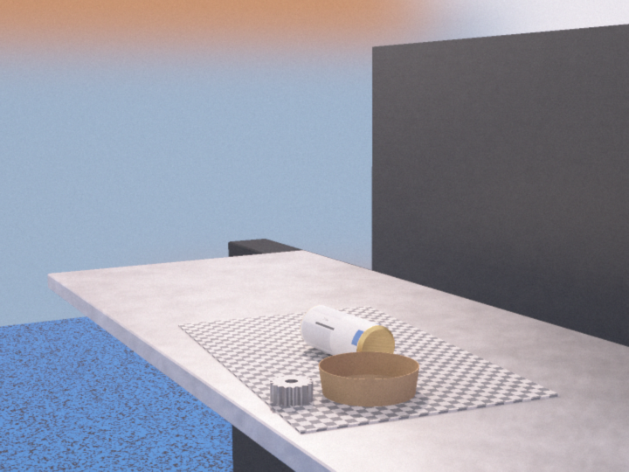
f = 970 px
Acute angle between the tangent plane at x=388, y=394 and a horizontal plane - 82 deg
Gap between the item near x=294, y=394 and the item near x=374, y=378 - 0.011 metres
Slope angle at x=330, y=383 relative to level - 82 deg
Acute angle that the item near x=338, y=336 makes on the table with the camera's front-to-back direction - 31 deg
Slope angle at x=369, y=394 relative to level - 82 deg
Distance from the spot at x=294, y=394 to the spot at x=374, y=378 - 0.119 metres
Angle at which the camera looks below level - 8 deg
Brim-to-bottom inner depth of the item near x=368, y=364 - 0.025 metres
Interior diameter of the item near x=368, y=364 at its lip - 0.105 metres
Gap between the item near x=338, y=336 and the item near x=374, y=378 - 0.012 metres
